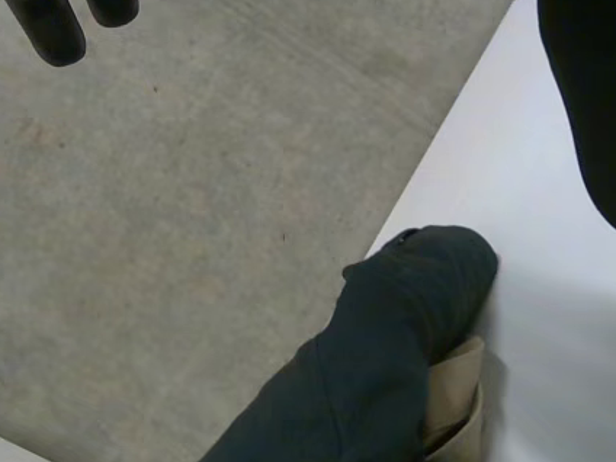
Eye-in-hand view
Depth of the spot at pixel <407, 363> from the viewer? Report lengths in cm. Just the number.
29.3
What's the depth to the spot at pixel <379, 311>? Report lengths in cm. Just the number.
31.4
What depth would a depth sensor at the camera report for the spot at pixel <305, 74>? Report lengths in cm. Just the number.
66.9
